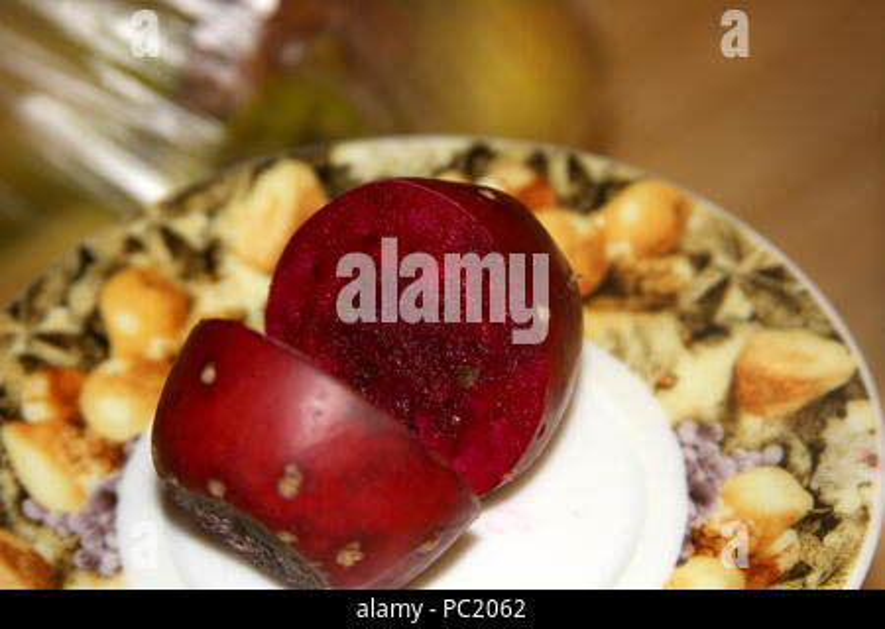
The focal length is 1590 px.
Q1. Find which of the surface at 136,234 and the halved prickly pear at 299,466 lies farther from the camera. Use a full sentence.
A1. Ranking the surface at 136,234 and the halved prickly pear at 299,466 by depth, the farther comes out as the surface at 136,234.

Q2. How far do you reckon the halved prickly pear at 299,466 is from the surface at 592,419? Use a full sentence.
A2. The straight-line distance between the halved prickly pear at 299,466 and the surface at 592,419 is 71 mm.

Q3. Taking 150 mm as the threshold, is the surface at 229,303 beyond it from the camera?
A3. yes

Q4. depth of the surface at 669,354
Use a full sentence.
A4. The distance from the camera to the surface at 669,354 comes out to 292 mm.

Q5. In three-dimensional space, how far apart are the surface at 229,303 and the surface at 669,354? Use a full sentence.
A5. The actual distance between the surface at 229,303 and the surface at 669,354 is close to 86 mm.

